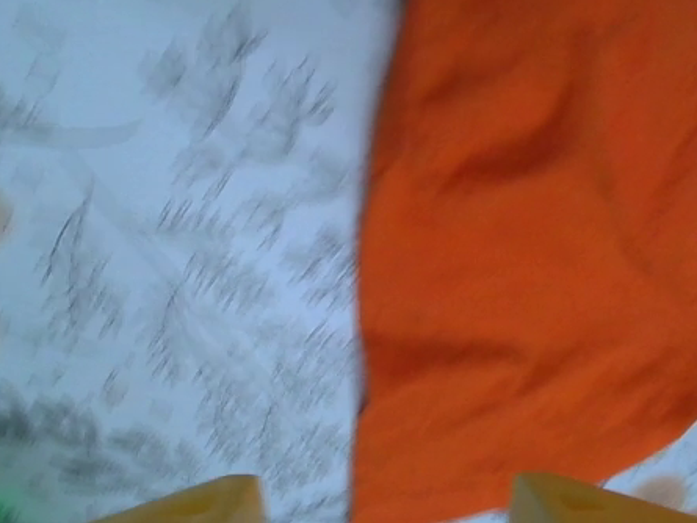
Which is at less depth: the orange sleeve seen at [592, 243] or point [226, 483]? It's point [226, 483].
Is point [379, 490] or point [668, 223] the nearer one? point [668, 223]
Roughly how far is the orange sleeve seen at [592, 243] from point [379, 490] in the actual scene? About 135 millimetres, straight-line.
Figure out the depth difference between point [580, 429] and the closer point [447, 8] Looks like 88 millimetres.
What's the distance from my viewpoint to point [346, 173]? 194 millimetres from the camera.
How far are point [346, 173] and point [226, 483] from each other? About 125 millimetres apart.
Estimate how far from the lens point [2, 400] is. It's 208 millimetres away.
What's the straight distance from point [2, 400] over to point [668, 223]? Straight line: 242 millimetres.
